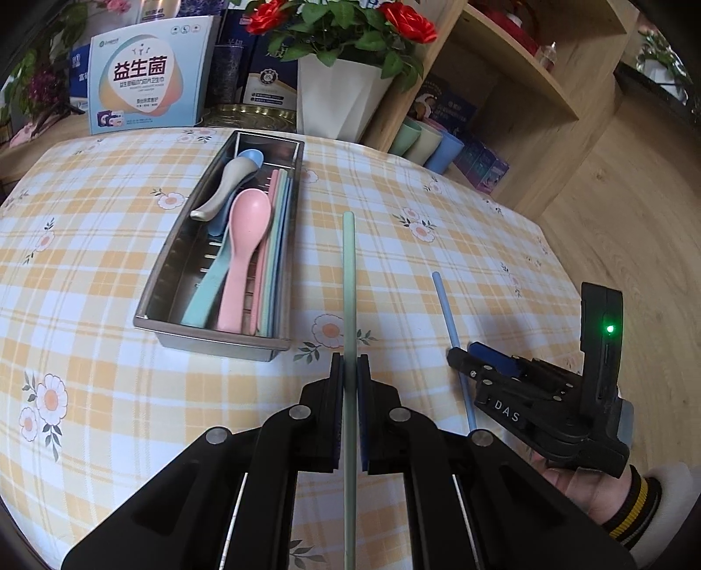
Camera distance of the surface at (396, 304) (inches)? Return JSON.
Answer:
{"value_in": 9.9}
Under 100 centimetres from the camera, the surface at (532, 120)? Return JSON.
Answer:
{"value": true}
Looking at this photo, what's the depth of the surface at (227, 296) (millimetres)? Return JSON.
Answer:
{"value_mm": 173}
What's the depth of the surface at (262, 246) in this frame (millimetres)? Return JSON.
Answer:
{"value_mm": 227}
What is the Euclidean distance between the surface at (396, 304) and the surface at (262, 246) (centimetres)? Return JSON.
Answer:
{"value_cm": 13.4}
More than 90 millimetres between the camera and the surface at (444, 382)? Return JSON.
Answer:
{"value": true}
